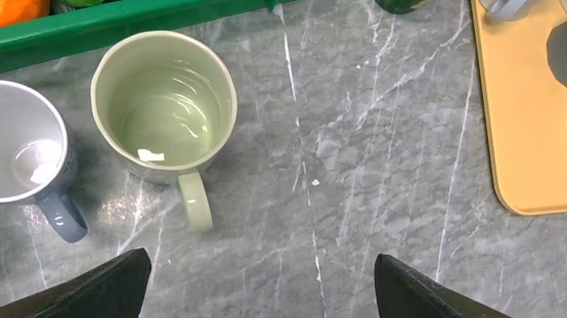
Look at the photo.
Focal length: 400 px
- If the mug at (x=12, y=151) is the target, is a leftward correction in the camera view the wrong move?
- No
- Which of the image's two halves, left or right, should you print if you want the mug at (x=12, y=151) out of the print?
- Right
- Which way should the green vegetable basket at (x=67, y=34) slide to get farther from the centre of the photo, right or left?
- Left
